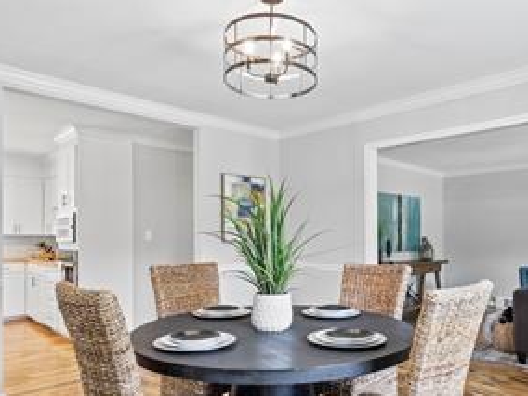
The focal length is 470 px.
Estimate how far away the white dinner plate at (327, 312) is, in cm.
247.8
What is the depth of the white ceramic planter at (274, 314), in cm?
209.6
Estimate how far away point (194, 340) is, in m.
1.72
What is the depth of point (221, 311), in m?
2.46
